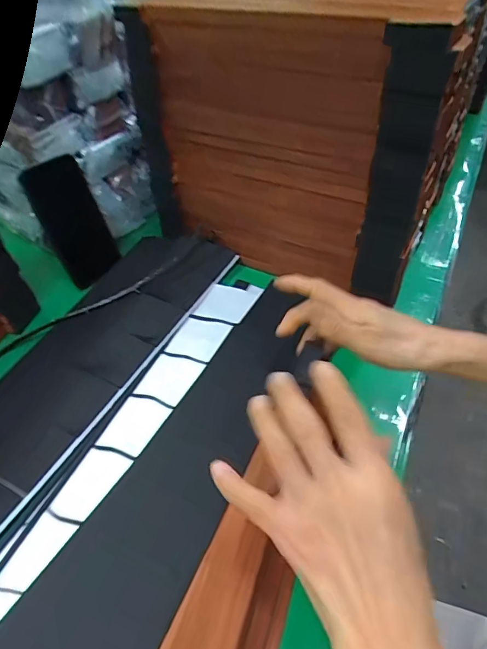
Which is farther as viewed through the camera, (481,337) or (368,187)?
(368,187)

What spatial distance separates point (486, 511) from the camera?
3.417 feet

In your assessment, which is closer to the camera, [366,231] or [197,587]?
[197,587]

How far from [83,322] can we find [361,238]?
1.101 feet

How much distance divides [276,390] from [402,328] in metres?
0.12

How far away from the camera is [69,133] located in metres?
0.56

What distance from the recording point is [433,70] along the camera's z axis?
414mm

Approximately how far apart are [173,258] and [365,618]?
0.48m

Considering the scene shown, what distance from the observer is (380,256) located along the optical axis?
0.48m

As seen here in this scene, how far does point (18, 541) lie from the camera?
357 millimetres

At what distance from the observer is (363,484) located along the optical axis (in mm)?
225

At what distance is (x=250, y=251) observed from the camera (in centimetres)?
60.2

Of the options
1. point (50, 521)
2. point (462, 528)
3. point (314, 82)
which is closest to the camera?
point (50, 521)

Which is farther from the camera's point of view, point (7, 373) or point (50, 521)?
point (7, 373)

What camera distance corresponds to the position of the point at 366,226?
1.553ft

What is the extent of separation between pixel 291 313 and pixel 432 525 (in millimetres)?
921

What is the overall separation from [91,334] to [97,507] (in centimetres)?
20.4

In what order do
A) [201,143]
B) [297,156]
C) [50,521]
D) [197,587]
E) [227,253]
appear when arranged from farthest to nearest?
[227,253]
[201,143]
[297,156]
[50,521]
[197,587]

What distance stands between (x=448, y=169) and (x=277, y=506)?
0.69 meters

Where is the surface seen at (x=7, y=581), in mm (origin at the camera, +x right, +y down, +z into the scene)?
(-180, 197, 335)

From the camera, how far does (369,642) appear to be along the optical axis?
0.645ft

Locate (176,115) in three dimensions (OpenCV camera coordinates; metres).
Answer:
(-0.079, -0.248, 0.518)

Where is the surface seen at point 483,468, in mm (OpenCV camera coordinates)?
(592, 353, 1075)
